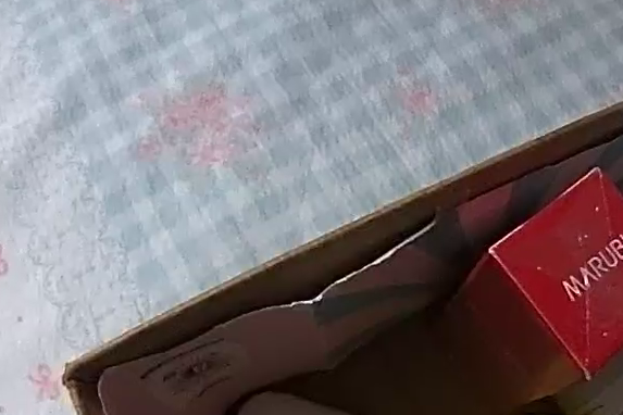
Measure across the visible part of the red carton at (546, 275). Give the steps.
True size ≈ 4.0 cm
Edges: (512, 232), (611, 356)
Size in the image = √((611 - 512)² + (356 - 232)²) = 159 px
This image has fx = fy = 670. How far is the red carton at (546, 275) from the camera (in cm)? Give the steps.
Distance = focal length × true size / size in the image = 670 × 4.0 / 159 = 16.9 cm
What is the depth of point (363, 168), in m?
0.28
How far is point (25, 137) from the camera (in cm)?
27.9
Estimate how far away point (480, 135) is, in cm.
28.8
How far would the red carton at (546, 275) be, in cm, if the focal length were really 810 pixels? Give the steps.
Distance = focal length × true size / size in the image = 810 × 4.0 / 159 = 20.4 cm
